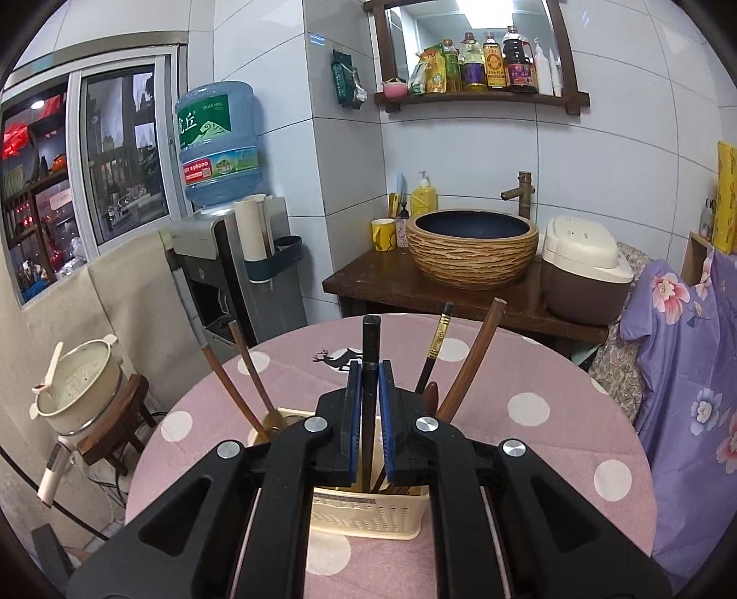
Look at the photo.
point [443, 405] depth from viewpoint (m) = 0.17
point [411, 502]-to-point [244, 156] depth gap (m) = 0.55
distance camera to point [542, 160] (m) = 0.74
